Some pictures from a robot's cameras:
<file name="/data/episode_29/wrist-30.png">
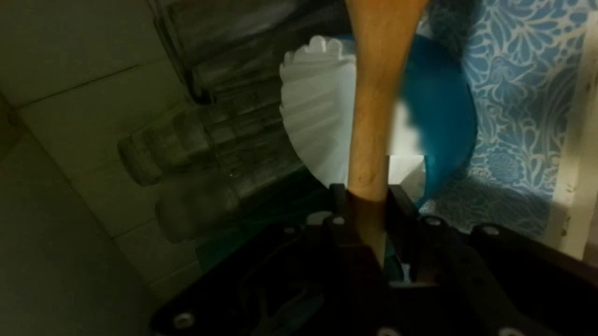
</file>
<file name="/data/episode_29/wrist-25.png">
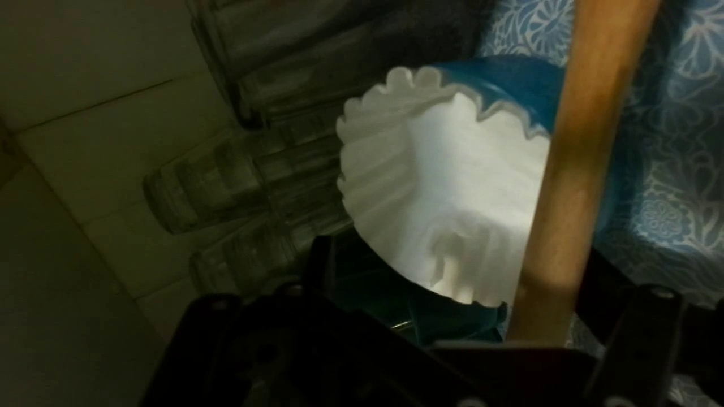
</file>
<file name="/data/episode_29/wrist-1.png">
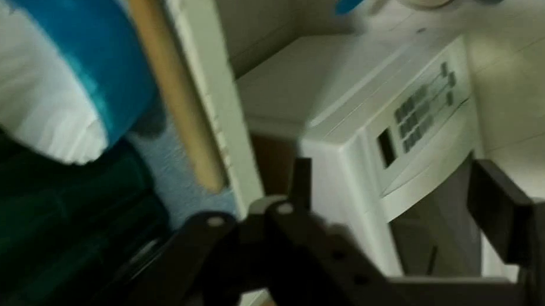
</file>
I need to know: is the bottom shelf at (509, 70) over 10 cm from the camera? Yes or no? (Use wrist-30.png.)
Yes.

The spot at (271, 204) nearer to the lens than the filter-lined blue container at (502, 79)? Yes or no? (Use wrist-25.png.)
No.

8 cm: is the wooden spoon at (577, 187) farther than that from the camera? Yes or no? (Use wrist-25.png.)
Yes.

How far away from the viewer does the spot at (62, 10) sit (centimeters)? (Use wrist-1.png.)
24.6

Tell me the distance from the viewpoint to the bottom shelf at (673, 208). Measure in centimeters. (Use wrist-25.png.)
16.3

